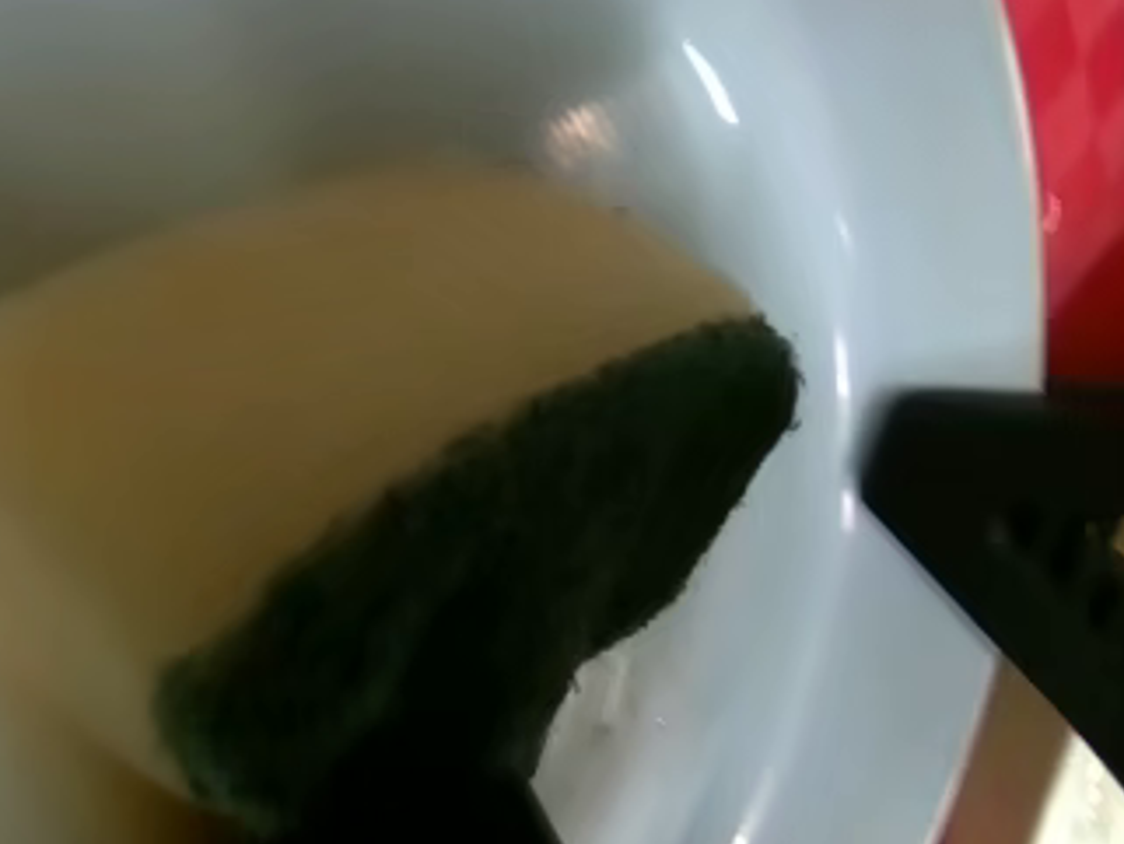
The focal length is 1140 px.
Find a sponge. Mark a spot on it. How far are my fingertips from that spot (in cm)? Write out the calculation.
Where the fingertips would meet: pixel (404, 793), depth ≈ 9.5 cm
Sponge: pixel (337, 453), depth ≈ 7.8 cm
Forward = object depth − fingertip depth = 7.8 − 9.5 = -1.7 cm
Right of the fingertips ≈ -0.4 cm
Down from the fingertips ≈ -2.9 cm
Straight-line distance = √(forward² + right² + down²) = √((-1.7)² + (-0.4)² + (-2.9)²) = 3.4 cm
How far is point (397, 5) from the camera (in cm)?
9.0
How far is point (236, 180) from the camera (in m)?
0.09
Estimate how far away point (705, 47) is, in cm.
10.4
